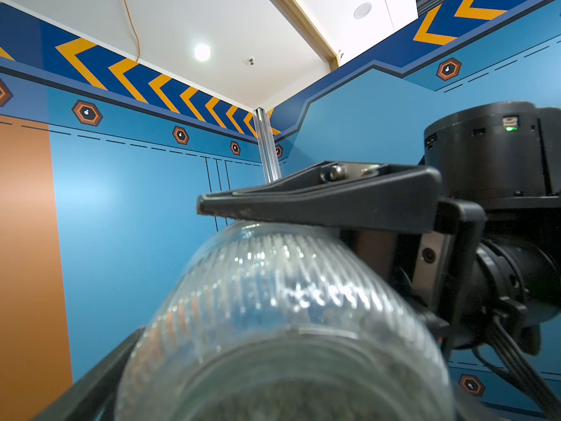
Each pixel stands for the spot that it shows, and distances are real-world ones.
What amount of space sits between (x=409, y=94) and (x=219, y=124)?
517 mm

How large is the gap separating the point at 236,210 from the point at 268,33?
2227 millimetres

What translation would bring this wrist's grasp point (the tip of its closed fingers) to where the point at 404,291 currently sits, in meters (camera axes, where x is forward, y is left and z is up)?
(0.016, -0.062, 0.014)

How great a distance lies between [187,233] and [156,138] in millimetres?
213

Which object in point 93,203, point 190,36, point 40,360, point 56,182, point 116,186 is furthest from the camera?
point 190,36

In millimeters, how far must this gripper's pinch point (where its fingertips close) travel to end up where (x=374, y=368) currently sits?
54

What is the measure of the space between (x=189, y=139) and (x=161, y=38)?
1620 mm

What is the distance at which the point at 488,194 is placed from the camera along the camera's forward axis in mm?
136

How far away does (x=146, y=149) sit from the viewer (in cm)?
48.8

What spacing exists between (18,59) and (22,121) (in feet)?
0.319

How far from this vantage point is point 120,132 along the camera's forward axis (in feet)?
1.476

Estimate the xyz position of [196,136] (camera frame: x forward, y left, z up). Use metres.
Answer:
(0.614, 0.226, 0.185)

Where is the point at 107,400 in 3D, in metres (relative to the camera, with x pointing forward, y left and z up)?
(0.068, 0.052, -0.054)

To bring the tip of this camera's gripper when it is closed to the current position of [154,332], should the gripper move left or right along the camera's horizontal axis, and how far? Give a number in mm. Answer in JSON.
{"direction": "left", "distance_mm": 21}

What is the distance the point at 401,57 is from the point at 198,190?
607 mm

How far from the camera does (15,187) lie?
0.313 meters

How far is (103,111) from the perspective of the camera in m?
0.432

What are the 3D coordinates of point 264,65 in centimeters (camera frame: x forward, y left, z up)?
(214.9, 15.2, 125.3)

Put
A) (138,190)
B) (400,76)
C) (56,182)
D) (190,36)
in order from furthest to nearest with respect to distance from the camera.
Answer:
(190,36) → (400,76) → (138,190) → (56,182)

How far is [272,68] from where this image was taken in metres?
2.199

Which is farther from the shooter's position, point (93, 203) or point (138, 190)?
point (138, 190)

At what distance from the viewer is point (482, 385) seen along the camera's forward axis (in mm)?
569

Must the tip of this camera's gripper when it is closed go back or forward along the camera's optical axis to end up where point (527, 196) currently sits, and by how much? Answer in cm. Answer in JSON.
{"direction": "forward", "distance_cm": 3.4}

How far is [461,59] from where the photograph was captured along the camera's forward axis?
553 millimetres

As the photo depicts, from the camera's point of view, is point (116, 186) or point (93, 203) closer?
point (93, 203)

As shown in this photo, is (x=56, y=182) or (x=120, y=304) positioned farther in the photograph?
(x=120, y=304)

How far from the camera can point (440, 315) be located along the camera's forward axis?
10.0 cm
